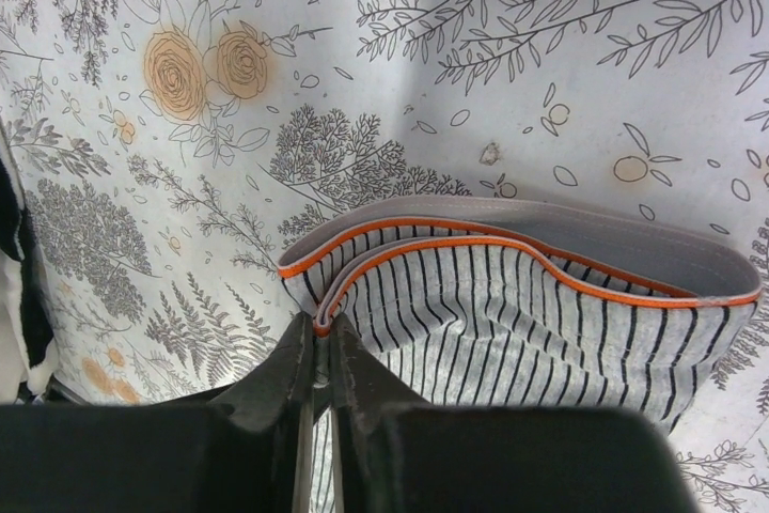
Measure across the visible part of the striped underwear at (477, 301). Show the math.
Physical size ≈ 12.4 cm
Opposite edges: (283, 278), (736, 333)
Apparent size = √((736 - 283)² + (333 - 278)²) = 456 px
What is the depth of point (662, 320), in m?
0.12
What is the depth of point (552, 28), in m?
0.13
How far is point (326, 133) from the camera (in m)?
0.18
